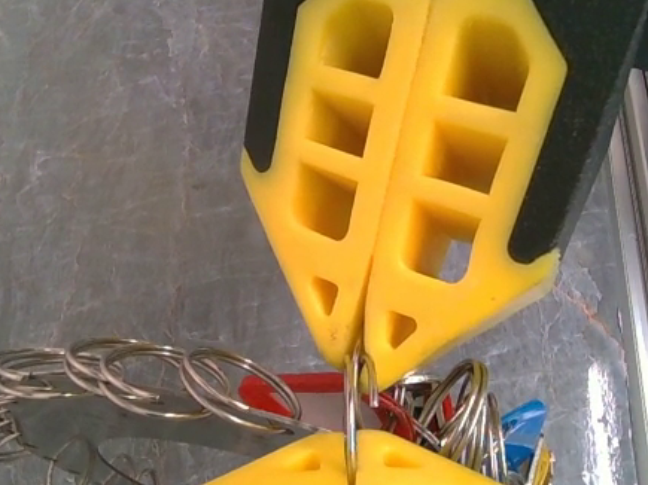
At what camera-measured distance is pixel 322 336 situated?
94 millimetres

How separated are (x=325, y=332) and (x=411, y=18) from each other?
4.8 cm

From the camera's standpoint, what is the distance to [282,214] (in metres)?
0.09

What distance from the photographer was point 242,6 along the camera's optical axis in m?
0.43

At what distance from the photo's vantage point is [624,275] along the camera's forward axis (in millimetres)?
291

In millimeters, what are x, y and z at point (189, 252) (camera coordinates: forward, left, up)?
(315, 71, -5)

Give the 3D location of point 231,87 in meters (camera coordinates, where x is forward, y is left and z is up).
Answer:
(0.385, 0.060, 0.102)

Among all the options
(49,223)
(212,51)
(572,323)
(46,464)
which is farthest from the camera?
(212,51)

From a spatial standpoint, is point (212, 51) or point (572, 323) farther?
point (212, 51)

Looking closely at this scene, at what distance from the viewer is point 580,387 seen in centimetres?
26.0

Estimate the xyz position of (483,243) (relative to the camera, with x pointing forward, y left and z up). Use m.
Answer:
(0.079, -0.022, 0.000)

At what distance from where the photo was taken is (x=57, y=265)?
1.032 ft

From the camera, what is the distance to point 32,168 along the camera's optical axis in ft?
1.16

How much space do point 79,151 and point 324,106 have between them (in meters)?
0.31

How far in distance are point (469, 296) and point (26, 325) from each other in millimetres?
275

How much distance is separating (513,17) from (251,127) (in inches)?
1.65

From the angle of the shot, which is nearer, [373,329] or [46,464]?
[373,329]

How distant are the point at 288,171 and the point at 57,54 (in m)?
0.39

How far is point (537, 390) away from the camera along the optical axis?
0.26 m

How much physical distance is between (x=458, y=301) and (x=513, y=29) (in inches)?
1.44

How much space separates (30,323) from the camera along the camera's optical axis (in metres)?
0.30

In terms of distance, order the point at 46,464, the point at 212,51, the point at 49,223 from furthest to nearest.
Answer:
the point at 212,51, the point at 49,223, the point at 46,464

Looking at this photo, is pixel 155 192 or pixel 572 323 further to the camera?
pixel 155 192
